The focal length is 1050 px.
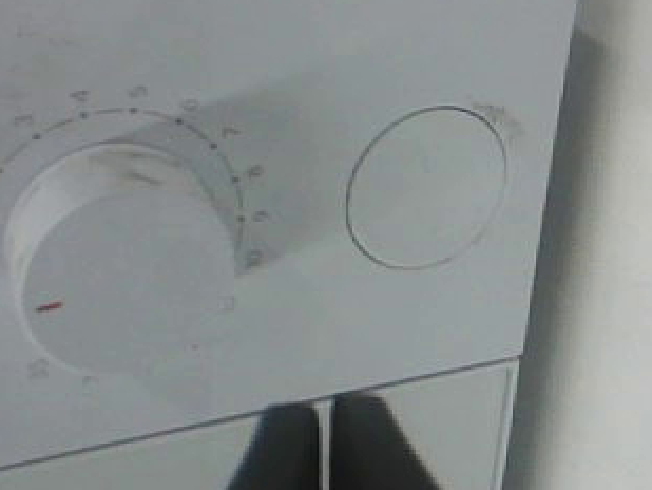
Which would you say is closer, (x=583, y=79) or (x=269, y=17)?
(x=269, y=17)

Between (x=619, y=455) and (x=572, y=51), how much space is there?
0.282 ft

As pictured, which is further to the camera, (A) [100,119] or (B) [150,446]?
(B) [150,446]

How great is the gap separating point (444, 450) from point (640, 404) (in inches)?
1.77

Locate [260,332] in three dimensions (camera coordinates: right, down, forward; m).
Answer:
(-0.013, 0.017, 0.204)

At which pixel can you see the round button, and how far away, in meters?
(427, 186), 0.199 meters

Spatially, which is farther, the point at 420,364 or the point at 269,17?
the point at 420,364

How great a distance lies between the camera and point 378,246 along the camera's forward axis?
202mm

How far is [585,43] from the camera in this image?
226 millimetres

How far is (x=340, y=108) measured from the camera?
0.185 m

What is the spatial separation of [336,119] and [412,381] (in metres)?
0.065

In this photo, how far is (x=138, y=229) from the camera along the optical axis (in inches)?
6.56

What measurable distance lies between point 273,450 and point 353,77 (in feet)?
0.312

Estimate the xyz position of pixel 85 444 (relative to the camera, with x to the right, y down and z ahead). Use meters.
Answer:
(-0.046, 0.038, 0.205)

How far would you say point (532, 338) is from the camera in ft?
0.829

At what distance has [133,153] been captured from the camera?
6.85 inches

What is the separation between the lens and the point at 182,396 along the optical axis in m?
0.206

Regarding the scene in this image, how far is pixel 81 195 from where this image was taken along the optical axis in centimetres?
16.5
